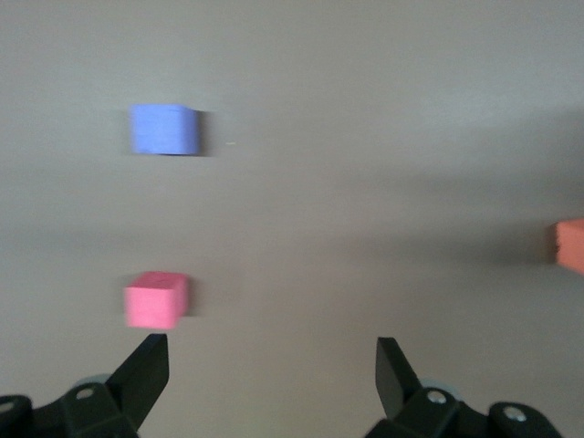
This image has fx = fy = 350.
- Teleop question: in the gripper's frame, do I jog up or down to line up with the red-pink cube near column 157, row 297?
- For pointing at the red-pink cube near column 157, row 297, the required vertical shift in the gripper's frame is down.
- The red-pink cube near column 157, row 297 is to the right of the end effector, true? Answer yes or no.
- no
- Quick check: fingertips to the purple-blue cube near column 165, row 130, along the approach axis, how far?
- Roughly 28 centimeters ahead of the tips.
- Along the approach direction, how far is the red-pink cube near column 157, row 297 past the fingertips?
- Still 31 centimeters.
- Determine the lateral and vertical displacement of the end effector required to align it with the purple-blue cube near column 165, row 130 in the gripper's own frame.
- The offset is 15 centimeters left and 15 centimeters up.
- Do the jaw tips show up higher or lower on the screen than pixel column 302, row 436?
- The jaw tips are higher in the photo.
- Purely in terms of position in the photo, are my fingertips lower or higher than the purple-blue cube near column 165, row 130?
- In the photo, the fingertips appear lower than the purple-blue cube near column 165, row 130.
